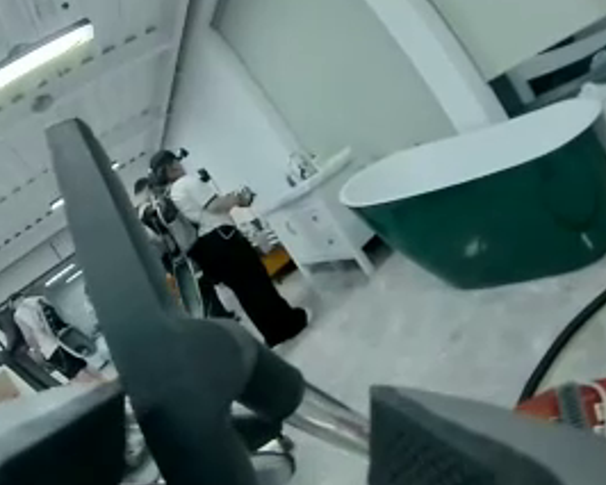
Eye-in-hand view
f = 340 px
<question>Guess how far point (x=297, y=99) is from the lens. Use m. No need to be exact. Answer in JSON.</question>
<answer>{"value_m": 2.7}</answer>
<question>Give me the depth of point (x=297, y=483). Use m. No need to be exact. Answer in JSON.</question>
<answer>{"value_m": 1.1}</answer>
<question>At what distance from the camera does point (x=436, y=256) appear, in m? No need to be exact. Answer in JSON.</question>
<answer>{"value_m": 1.5}</answer>
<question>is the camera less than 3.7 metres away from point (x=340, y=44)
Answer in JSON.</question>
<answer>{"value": true}</answer>
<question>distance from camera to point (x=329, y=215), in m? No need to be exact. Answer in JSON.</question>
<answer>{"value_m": 2.3}</answer>
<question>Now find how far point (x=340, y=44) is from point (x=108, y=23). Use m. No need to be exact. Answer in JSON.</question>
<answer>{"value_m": 1.9}</answer>
